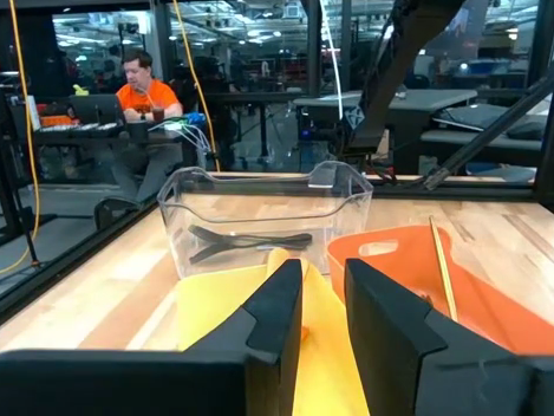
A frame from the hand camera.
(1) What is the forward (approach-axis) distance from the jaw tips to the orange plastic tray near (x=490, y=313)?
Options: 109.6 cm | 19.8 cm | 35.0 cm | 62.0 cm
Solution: 19.8 cm
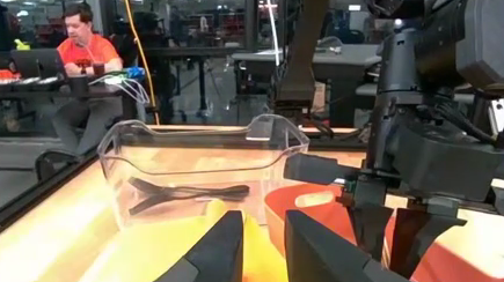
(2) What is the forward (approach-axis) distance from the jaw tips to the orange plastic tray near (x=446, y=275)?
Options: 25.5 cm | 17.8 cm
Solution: 17.8 cm
